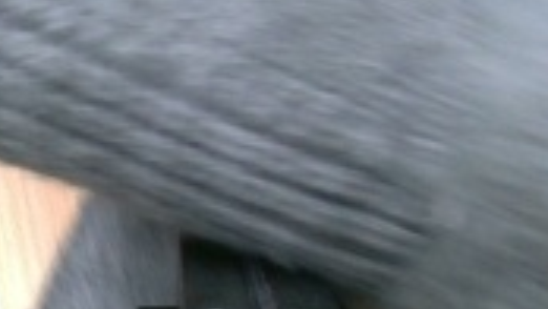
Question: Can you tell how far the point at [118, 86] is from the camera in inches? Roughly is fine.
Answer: 3 inches.

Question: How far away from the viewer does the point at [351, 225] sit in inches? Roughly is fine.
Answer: 3 inches.

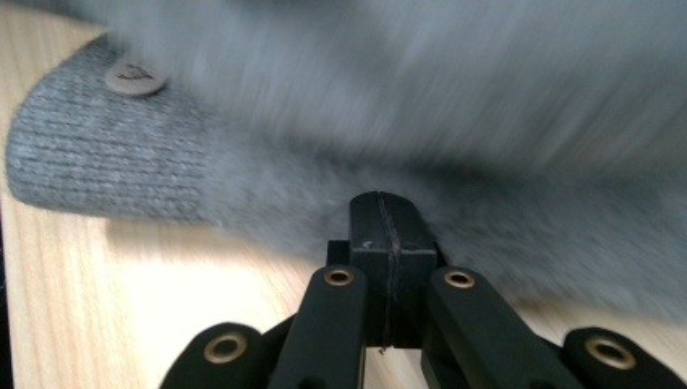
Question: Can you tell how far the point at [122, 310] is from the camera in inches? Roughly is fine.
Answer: 5 inches.

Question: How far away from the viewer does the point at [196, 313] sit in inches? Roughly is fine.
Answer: 5 inches.

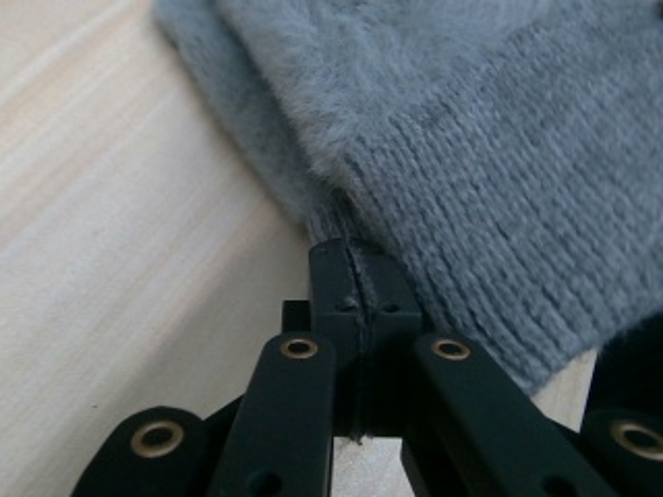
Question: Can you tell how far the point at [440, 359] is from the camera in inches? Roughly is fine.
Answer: 3 inches.

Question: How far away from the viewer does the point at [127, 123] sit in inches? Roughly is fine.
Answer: 6 inches.

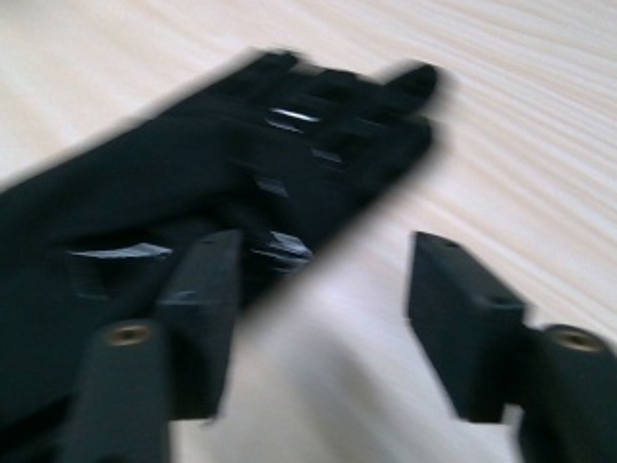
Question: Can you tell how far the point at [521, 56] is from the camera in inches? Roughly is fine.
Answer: 9 inches.

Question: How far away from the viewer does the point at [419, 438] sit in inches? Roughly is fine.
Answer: 5 inches.

